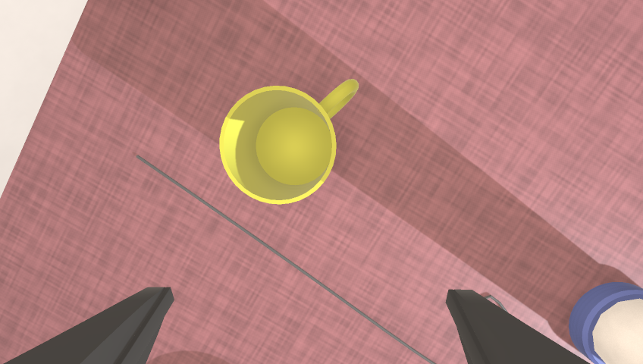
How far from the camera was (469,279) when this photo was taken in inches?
12.22

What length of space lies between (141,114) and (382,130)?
0.808ft

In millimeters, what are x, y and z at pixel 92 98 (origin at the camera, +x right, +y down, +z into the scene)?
(-236, -86, 306)

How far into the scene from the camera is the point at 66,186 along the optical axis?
31.8cm

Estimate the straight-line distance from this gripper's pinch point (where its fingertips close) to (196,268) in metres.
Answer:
0.275

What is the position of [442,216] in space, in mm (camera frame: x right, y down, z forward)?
(124, 35, 304)

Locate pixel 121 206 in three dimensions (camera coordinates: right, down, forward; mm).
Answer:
(-214, 26, 318)

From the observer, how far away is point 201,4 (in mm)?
291

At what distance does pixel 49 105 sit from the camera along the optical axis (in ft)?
1.015

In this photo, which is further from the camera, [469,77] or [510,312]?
[510,312]

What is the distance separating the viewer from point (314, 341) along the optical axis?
0.326 m

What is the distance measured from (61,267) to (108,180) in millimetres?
115

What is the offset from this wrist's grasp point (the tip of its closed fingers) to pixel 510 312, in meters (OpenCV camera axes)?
(0.202, 0.104, 0.223)

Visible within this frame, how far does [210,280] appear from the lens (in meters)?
0.323

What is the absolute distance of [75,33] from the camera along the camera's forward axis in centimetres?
30.0

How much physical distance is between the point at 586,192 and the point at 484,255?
0.380 feet

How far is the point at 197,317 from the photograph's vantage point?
12.94 inches

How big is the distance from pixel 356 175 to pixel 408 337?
184 millimetres

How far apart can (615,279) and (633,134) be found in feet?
0.479

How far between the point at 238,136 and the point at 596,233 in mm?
359

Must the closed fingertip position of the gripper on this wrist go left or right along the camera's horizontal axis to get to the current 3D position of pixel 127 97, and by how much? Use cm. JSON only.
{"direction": "left", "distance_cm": 19.4}

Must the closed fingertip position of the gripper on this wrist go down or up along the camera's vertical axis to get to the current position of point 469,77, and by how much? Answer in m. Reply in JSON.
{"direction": "up", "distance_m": 0.135}

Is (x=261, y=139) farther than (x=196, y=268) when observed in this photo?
No

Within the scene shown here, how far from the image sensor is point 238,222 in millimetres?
314
